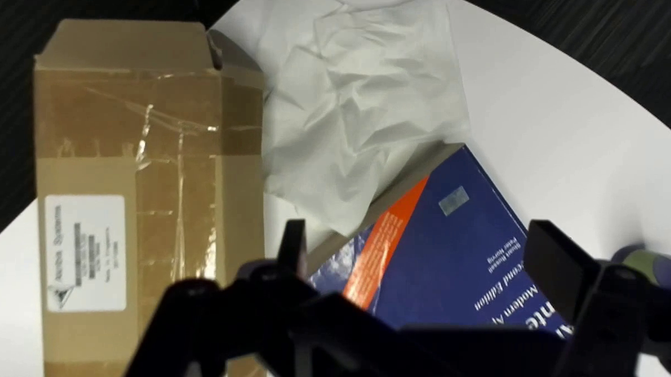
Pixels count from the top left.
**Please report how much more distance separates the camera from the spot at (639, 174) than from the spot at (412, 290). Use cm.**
9.4

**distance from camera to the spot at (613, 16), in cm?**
135.7

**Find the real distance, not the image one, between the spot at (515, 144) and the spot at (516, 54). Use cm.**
8.6

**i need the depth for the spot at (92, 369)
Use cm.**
26.7

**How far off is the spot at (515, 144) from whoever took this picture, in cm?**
39.6

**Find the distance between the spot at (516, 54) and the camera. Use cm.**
38.9

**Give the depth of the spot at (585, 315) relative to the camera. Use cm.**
9.0

